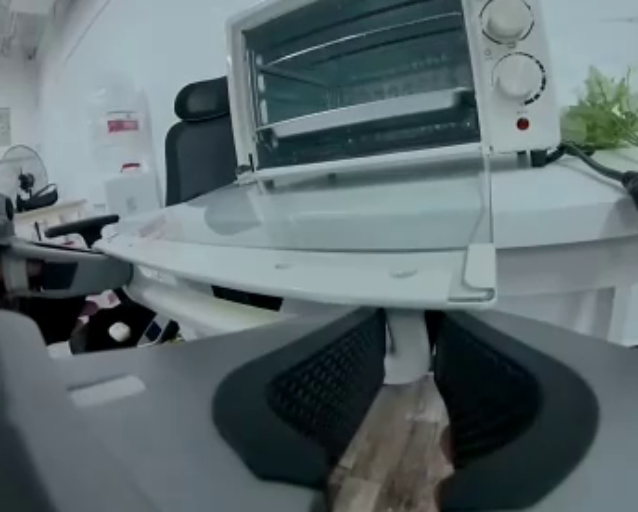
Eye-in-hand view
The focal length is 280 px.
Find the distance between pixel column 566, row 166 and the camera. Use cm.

Maybe 19.1 centimetres.

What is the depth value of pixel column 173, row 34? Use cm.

Around 108.8 centimetres.

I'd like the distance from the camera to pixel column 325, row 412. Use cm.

Roughly 9.1 centimetres from the viewpoint.

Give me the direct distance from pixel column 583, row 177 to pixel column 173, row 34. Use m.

Best guess: 1.643 metres.

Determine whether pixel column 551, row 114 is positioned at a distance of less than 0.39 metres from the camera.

Yep.

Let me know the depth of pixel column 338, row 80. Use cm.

Around 49.9 centimetres.

